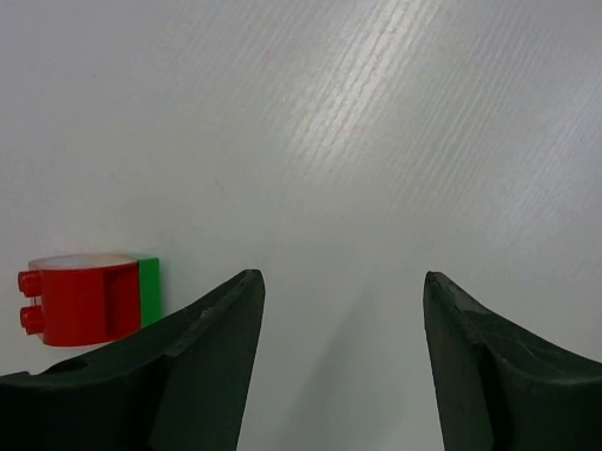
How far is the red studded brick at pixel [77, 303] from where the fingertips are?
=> approximately 4.6 inches
